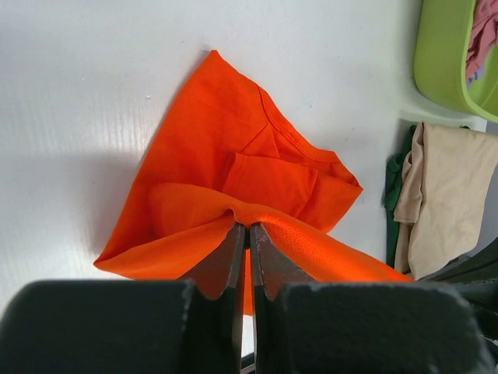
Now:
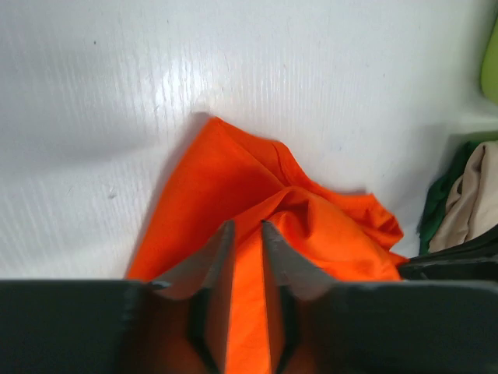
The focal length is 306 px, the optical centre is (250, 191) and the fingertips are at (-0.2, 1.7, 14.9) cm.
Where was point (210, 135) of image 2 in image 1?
[211, 64]
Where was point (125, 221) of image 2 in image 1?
[151, 120]
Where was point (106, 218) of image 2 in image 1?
[141, 113]
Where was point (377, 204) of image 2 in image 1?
[338, 161]
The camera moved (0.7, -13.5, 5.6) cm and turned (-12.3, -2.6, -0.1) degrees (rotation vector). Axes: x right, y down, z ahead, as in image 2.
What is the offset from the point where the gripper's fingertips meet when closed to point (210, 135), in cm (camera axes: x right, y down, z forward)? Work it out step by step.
Same point in image 1: (211, 64)
Lens distortion: small
With the camera's turn undone = (211, 64) rotated by (12.3, 2.6, 0.1) degrees = (221, -21)
Parallax in y = -21 − 135 = -156 px
Pixels from centre = -21 − 191 = -212 px
Depth = (focal length × move down − pixels from centre × move ahead) / parallax = (306 × (-13.5) − (-212) × 5.6) / (-156) = (-4131 − (-1187.2)) / (-156) = -2943.8 / (-156) = 18.9 cm
Right of the camera = (x − centre x) × depth / focal length = (210 − 250) × 18.9 / 306 = -2.5 cm
Down from the camera = (y − centre y) × depth / focal length = (135 − 191) × 18.9 / 306 = -3.5 cm
Offset = (right, down, depth) − fingertips = (-2.5, -3.5, 18.9) − (-0.2, 1.7, 14.9) = (-2.3, -5.2, 4.0) cm
Is that point where the fingertips would close? no
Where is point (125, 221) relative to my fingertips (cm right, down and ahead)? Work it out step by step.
Same point in image 1: (151, 120)
Lens distortion: small
With the camera's turn undone = (151, 120) rotated by (12.3, 2.6, 0.1) degrees = (159, 47)
Parallax in y = 47 − 221 = -174 px
Pixels from centre = 47 − 191 = -144 px
Depth = (focal length × move down − pixels from centre × move ahead) / parallax = (306 × (-13.5) − (-144) × 5.6) / (-174) = (-4131 − (-806.4)) / (-174) = -3324.6 / (-174) = 19.1 cm
Right of the camera = (x − centre x) × depth / focal length = (125 − 250) × 19.1 / 306 = -7.8 cm
Down from the camera = (y − centre y) × depth / focal length = (221 − 191) × 19.1 / 306 = 1.9 cm
Offset = (right, down, depth) − fingertips = (-7.8, 1.9, 19.1) − (-0.2, 1.7, 14.9) = (-7.6, 0.2, 4.2) cm
Is that point where the fingertips would close? no
